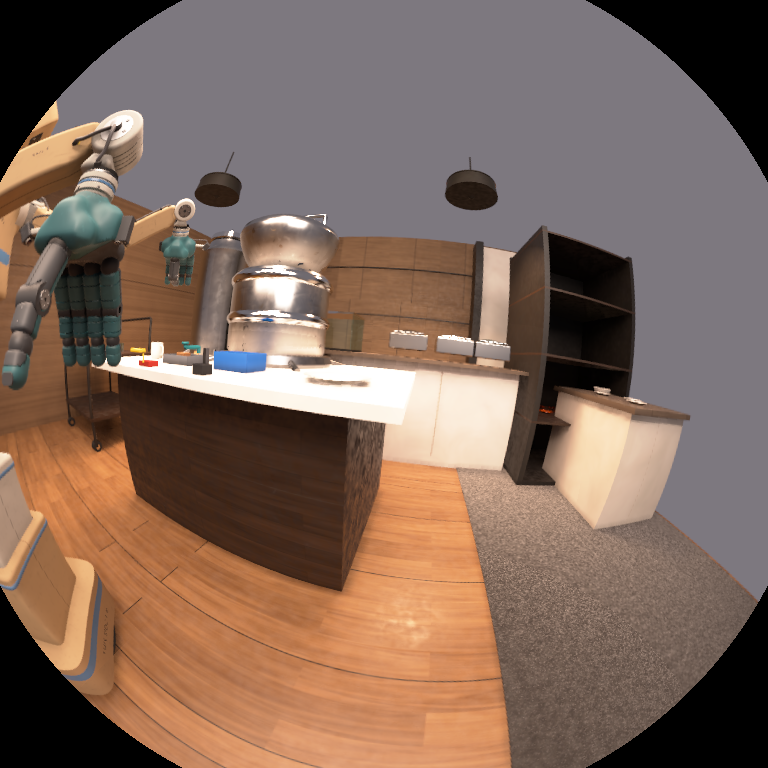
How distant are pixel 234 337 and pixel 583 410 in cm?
241.4

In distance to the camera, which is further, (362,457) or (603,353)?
(603,353)

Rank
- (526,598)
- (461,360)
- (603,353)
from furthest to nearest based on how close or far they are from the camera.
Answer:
(461,360), (603,353), (526,598)

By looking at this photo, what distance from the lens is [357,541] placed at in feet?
3.67

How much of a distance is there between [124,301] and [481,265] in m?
5.31

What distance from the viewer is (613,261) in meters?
1.63

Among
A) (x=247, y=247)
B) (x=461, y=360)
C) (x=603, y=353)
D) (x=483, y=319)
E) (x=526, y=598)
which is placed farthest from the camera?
(x=461, y=360)

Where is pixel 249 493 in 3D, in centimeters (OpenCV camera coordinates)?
(-51.0, 41.5, 84.2)

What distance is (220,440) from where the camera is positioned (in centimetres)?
83.4

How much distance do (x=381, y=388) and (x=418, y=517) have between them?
3.420 ft

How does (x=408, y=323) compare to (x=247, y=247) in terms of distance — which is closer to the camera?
(x=247, y=247)

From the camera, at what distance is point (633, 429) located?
106.1cm

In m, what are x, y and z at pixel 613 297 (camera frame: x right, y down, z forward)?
(2.334, -0.880, 1.828)

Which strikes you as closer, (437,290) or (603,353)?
(603,353)

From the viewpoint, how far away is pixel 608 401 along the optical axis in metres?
1.28

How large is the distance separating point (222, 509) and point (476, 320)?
12.209ft

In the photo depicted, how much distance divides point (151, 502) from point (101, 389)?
2.71 metres

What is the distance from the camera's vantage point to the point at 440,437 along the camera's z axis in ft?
7.37

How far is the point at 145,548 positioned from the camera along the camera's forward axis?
27.49 inches

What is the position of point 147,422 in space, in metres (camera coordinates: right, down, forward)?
(-1.175, 0.191, 0.913)

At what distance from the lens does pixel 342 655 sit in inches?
20.87

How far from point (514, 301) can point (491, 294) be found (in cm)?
135.7

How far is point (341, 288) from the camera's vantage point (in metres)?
4.14
